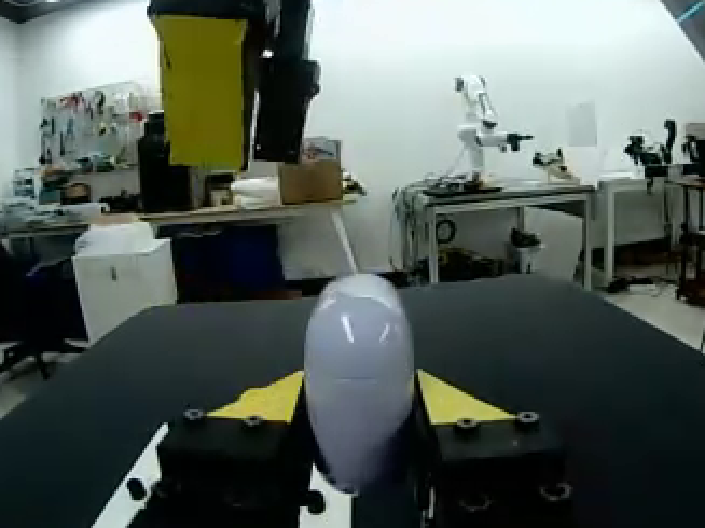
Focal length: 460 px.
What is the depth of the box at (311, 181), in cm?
258.9
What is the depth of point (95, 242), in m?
1.962
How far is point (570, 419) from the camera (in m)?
0.306
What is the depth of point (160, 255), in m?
2.157
